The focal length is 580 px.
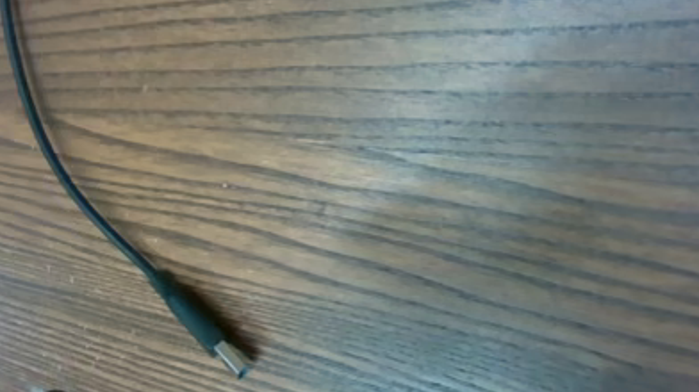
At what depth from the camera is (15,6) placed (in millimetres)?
223

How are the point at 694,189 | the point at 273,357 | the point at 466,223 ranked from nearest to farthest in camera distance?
the point at 694,189 < the point at 466,223 < the point at 273,357

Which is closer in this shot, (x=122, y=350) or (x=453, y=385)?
(x=453, y=385)

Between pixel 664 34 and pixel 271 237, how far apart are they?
0.426 ft

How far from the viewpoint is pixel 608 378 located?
16.9cm

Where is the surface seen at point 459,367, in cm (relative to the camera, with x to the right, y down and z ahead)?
(3.5, 5.5, 18.4)

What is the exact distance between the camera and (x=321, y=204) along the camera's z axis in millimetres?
191

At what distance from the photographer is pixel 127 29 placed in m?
0.207

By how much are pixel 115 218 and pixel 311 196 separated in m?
0.084

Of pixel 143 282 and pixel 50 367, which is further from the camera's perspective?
pixel 50 367

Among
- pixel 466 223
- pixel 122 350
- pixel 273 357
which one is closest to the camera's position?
pixel 466 223

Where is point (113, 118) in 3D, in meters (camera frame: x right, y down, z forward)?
(-0.089, -0.029, 0.215)

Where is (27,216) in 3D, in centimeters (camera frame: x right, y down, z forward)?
(-13.6, 0.9, 23.7)

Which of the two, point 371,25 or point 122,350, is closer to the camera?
point 371,25

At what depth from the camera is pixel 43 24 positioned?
0.719 ft

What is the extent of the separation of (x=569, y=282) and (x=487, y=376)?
0.129ft

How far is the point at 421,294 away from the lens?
0.605 feet

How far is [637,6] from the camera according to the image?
15.4 centimetres

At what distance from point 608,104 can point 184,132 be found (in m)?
0.137

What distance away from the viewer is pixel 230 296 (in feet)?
0.684

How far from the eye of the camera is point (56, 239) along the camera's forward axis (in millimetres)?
233

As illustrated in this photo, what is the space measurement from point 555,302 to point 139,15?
0.553 ft

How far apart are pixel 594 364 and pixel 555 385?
0.013 metres
